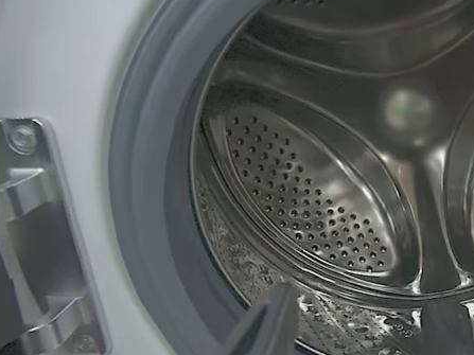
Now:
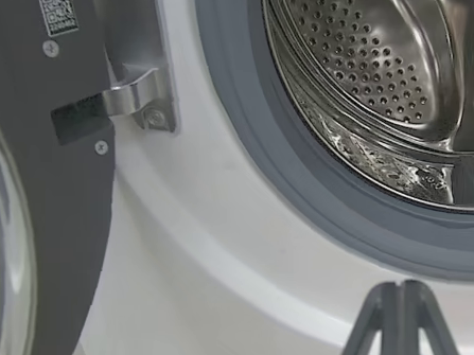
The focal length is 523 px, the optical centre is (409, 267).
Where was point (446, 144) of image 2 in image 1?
[413, 286]
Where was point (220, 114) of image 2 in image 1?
[150, 330]
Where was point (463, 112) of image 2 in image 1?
[424, 256]
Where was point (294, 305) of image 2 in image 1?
out of view
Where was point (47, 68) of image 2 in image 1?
out of view
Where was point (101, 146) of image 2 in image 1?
out of view
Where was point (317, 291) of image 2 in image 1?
out of view
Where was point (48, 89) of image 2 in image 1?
out of view
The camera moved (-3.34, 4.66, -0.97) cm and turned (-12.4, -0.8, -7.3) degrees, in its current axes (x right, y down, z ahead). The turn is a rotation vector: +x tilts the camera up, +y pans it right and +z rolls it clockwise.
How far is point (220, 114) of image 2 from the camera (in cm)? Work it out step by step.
Same point in image 1: (150, 330)
Lens distortion: small
Corrected for the turn = (150, 330) rotated by (12.4, 0.8, 7.3) degrees = (159, 184)
Parallax in y = 184 - 114 = 70 px
Pixels from centre = 184 - 267 = -83 px
Depth = (focal length * move down - pixels from centre * move ahead) / parallax = (523 * 4.66 - (-83) * (-0.97)) / 70 = (2437.18 - 80.51) / 70 = 2356.67 / 70 = 33.7 cm
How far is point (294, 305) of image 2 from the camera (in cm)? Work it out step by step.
Same point in image 1: out of view, so can't triangulate
Depth ~ 41.7 cm
